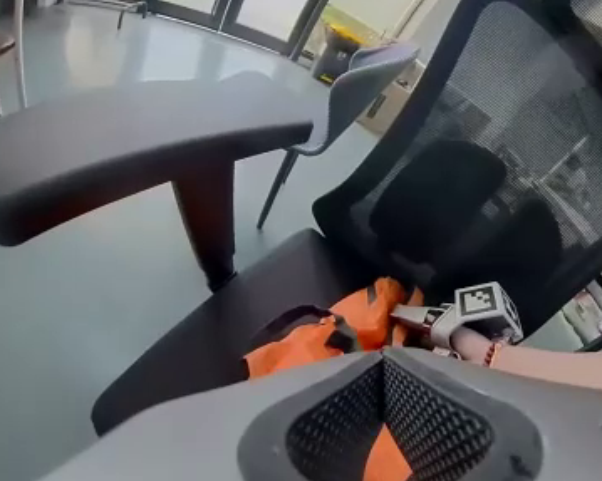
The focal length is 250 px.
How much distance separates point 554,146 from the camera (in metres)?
0.241

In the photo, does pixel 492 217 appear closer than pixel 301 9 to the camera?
Yes

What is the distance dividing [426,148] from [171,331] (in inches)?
17.07

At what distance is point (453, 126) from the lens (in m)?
0.309

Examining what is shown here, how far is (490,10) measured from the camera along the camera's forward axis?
0.222 m

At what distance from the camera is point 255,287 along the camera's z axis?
0.377m

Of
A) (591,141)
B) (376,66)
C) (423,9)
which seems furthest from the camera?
(423,9)

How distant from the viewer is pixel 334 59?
2232 mm

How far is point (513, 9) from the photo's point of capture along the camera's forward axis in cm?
20.2

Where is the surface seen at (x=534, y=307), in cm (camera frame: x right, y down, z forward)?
(39.7, 13.0, 31.5)

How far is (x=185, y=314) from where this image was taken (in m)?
0.780

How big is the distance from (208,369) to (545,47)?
0.649m

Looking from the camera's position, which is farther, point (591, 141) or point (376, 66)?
point (376, 66)

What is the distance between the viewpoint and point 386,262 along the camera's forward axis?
0.459m

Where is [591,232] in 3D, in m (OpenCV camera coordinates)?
(0.460, -0.006, 0.236)

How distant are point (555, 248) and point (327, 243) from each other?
418 mm

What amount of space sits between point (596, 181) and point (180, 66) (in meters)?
2.242

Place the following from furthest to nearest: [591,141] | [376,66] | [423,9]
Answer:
[423,9], [376,66], [591,141]

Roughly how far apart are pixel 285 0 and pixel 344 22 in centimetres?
65.8

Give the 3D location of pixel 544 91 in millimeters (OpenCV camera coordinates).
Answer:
(346, -229, 223)

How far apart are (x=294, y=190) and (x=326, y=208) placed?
79.5cm

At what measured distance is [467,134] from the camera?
0.304 m
